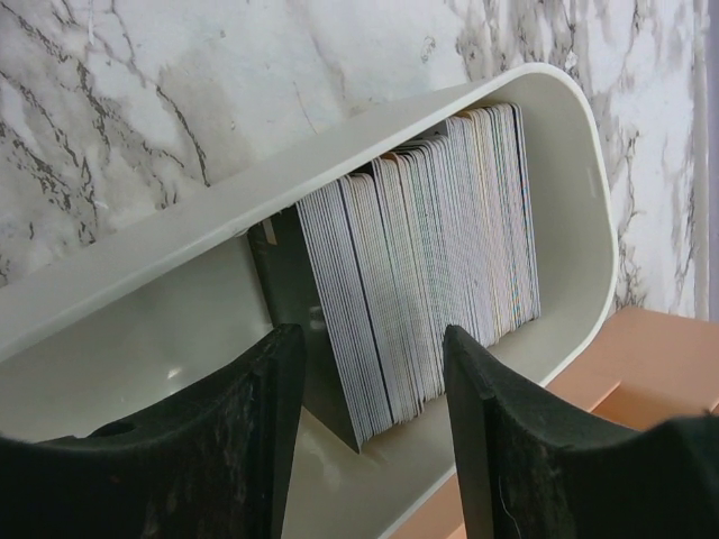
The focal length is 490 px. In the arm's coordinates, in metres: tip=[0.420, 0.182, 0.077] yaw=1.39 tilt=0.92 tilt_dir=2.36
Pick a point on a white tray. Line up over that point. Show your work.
White tray: at (97, 336)
Spot straight below the gripper: (369, 332)
Error right in the image ≈ -0.068 m
Error up in the image ≈ -0.002 m
Image right, in the arm's axes = (cos(yaw), sin(yaw)) = (cos(1.39), sin(1.39)) = (0.180, 0.984)
Image up, in the arm's axes = (-sin(yaw), cos(yaw)) = (-0.984, 0.180)
Move = error right * image right + error up * image up = -0.068 * (0.180, 0.984) + (-0.002) * (-0.984, 0.180) = (-0.010, -0.067) m
New position = tip + move = (0.420, 0.182) + (-0.010, -0.067) = (0.410, 0.115) m
Distance to move = sqrt((-0.010)^2 + (-0.067)^2) = 0.068 m
Lined up to begin with (within 0.02 m)? 0.068 >= 0.02, so no
